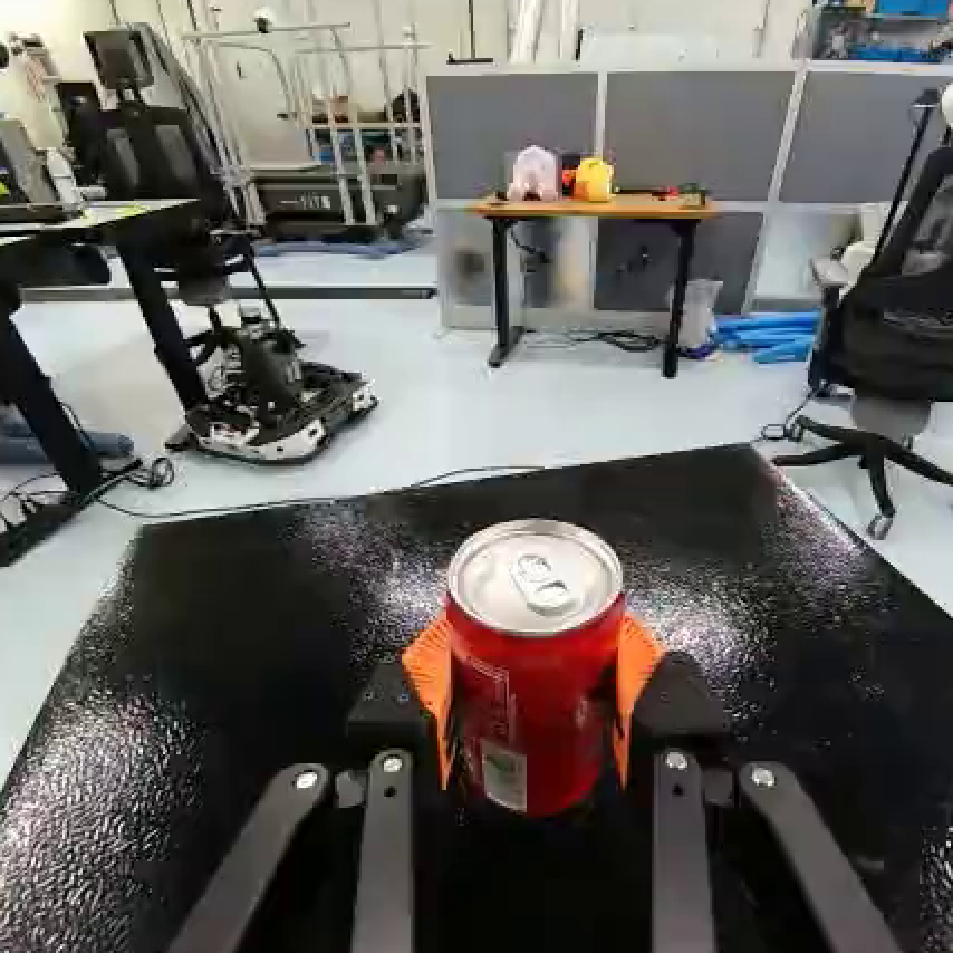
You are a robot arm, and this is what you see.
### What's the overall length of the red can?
Estimated 110 mm.

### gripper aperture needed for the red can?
Probably around 48 mm.

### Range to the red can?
It's 158 mm away.

